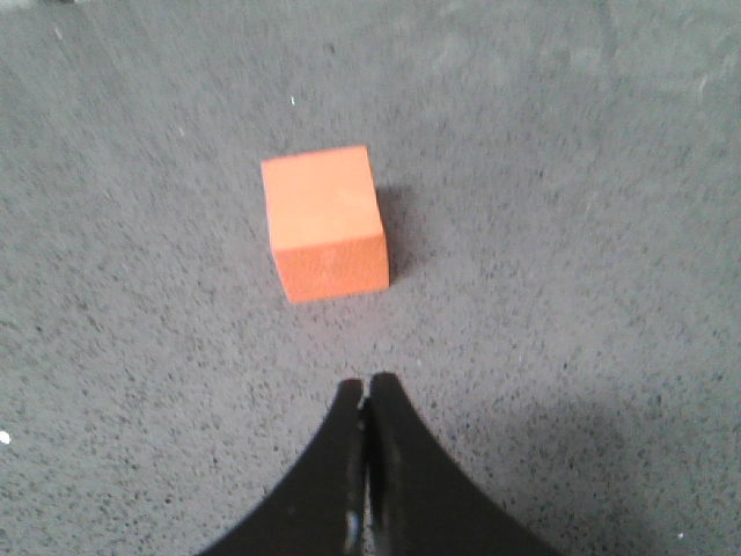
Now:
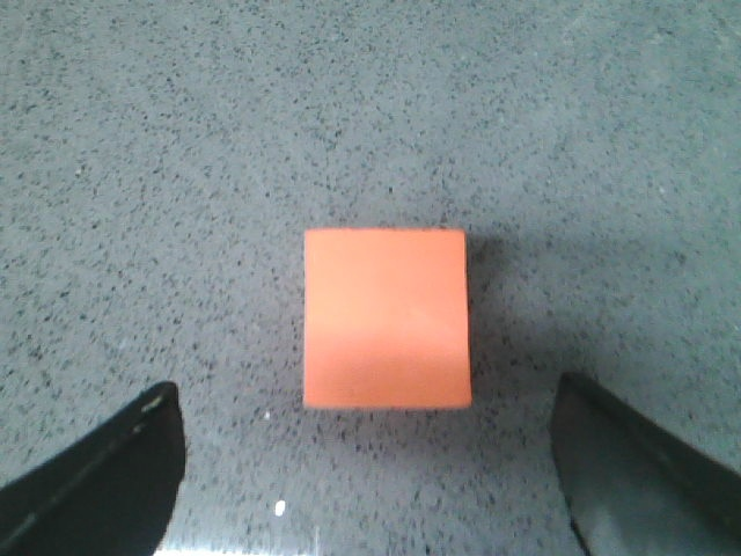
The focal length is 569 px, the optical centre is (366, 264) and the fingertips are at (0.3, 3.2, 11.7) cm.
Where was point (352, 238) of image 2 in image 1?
[293, 161]
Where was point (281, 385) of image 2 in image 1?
[265, 296]
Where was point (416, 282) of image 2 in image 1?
[337, 176]
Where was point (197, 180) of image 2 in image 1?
[190, 183]
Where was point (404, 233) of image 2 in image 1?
[327, 153]
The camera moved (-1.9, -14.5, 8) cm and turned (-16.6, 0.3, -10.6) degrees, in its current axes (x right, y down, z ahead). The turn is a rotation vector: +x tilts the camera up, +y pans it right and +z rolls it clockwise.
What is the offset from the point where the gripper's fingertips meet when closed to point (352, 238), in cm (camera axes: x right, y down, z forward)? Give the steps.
Same point in image 1: (293, 161)
Lens distortion: small
With the camera's turn undone = (293, 161) rotated by (16.6, -0.3, 10.6) degrees = (321, -37)
Disparity in y = -37 − 238 = -275 px
Pixels from centre = -37 − 264 = -301 px
Depth = (focal length × move down − pixels from centre × move ahead) ÷ disparity = (569 × (-14.5) − (-301) × 8) ÷ (-275) = (-8250.5 − (-2408)) ÷ (-275) = -5842.5 ÷ (-275) = 21.2 cm
Right of the camera = (x − centre x) × depth ÷ focal length = (352 − 366) × 21.2 ÷ 569 = -0.5 cm
Down from the camera = (y − centre y) × depth ÷ focal length = (238 − 264) × 21.2 ÷ 569 = -1.0 cm
From the fingertips = (right, down, depth) − fingertips = (-0.5, -1.0, 21.2) − (0.3, 3.2, 11.7) = (-0.8, -4.2, 9.5) cm
Between the fingers? no
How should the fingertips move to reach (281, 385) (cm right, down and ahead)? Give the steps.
Same point in image 1: (265, 296)
Lens distortion: small
With the camera's turn undone = (265, 296) rotated by (16.6, -0.3, 10.6) degrees = (270, 109)
Disparity in y = 109 − 385 = -276 px
Pixels from centre = 109 − 264 = -155 px
Depth = (focal length × move down − pixels from centre × move ahead) ÷ disparity = (569 × (-14.5) − (-155) × 8) ÷ (-276) = (-8250.5 − (-1240)) ÷ (-276) = -7010.5 ÷ (-276) = 25.4 cm
Right of the camera = (x − centre x) × depth ÷ focal length = (281 − 366) × 25.4 ÷ 569 = -3.8 cm
Down from the camera = (y − centre y) × depth ÷ focal length = (385 − 264) × 25.4 ÷ 569 = 5.4 cm
From the fingertips = (right, down, depth) − fingertips = (-3.8, 5.4, 25.4) − (0.3, 3.2, 11.7) = (-4.1, 2.2, 13.7) cm
Between the fingers? no
